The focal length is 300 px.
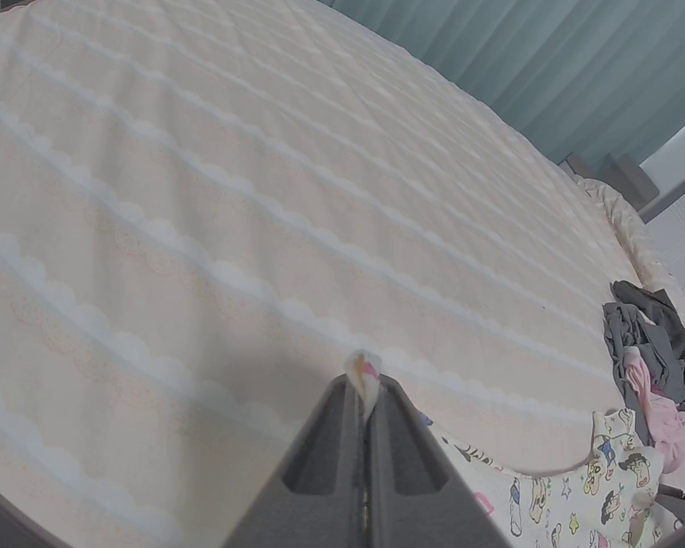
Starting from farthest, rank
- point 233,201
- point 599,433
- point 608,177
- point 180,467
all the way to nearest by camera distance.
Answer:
point 608,177, point 599,433, point 233,201, point 180,467

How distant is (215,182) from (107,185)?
0.288ft

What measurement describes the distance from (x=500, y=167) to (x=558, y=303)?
0.329 metres

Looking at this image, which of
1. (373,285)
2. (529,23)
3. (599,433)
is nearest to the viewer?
(373,285)

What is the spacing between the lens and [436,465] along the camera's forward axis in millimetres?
59

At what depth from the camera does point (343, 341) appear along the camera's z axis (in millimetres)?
220

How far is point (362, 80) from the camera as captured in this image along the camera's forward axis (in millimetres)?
471

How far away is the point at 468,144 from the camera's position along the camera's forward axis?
1.776 ft

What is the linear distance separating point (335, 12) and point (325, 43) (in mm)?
368

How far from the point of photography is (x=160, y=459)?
135mm

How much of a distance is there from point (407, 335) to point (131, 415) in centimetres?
20.3

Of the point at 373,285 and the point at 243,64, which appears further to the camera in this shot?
the point at 243,64

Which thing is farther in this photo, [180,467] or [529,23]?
[529,23]

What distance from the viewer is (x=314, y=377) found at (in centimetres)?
19.8

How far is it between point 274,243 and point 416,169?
252mm

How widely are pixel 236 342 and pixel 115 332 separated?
0.075 metres

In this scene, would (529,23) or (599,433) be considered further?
(529,23)

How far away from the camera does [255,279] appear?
21.2 cm

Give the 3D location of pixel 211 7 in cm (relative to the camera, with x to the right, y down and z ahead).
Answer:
(-26.2, -48.7, 39.6)

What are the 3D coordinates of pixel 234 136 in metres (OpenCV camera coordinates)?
(-0.111, -0.134, 0.268)

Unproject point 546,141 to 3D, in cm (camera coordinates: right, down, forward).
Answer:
(96.9, -60.2, 111.7)

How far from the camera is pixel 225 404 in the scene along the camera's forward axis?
0.544ft

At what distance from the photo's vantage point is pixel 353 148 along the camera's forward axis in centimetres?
34.6
